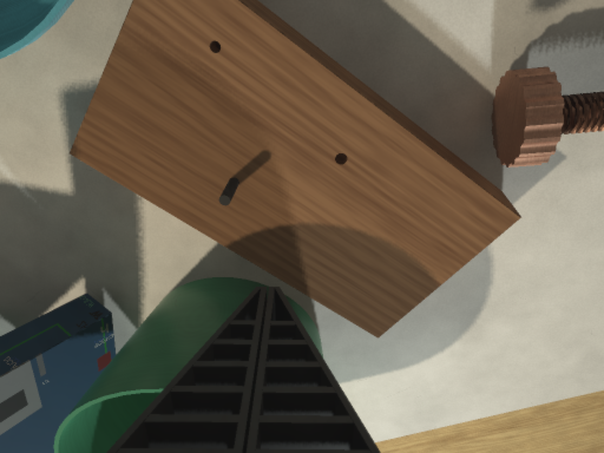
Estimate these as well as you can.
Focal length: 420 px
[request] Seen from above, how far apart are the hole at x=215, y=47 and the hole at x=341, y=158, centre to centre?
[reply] Roughly 7cm.
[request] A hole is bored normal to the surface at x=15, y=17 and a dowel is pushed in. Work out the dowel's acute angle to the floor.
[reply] Roughly 46 degrees.
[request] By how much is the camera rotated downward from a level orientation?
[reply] Roughly 59 degrees.
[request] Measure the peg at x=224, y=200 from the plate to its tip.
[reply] Roughly 2cm.
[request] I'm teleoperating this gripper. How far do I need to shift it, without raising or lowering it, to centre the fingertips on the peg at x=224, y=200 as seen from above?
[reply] Roughly 3cm.
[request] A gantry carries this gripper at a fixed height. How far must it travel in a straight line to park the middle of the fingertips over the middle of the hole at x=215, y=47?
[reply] Roughly 7cm.
